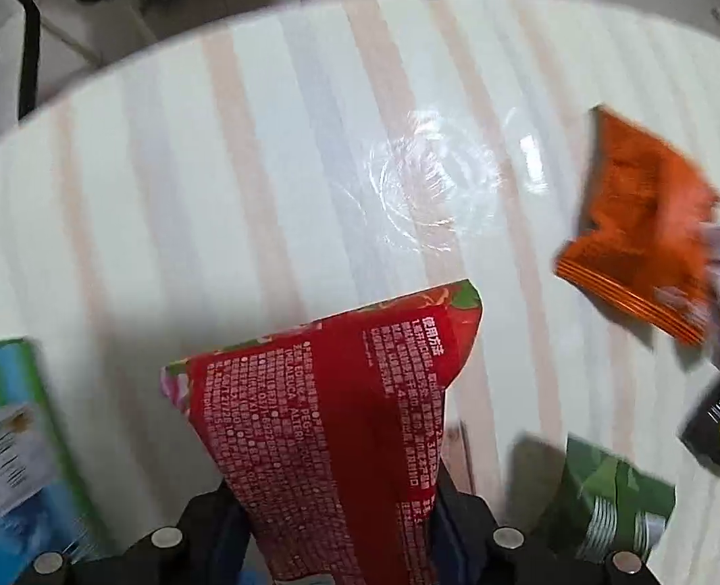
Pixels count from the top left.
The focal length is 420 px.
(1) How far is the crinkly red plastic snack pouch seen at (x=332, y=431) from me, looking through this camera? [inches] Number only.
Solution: 3.0
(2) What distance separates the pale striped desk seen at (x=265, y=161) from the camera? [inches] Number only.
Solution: 6.3
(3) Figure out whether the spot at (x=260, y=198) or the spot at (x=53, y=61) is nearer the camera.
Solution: spot at (x=260, y=198)
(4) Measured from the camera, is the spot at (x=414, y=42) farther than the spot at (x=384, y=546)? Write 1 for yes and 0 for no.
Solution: 1
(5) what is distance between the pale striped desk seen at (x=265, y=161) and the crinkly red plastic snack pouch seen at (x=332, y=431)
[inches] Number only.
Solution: 4.7
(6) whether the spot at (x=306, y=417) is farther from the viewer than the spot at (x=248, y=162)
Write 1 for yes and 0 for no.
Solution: 0
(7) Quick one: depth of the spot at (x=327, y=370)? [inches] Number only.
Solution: 3.0
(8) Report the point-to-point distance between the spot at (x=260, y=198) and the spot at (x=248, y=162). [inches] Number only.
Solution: 0.6
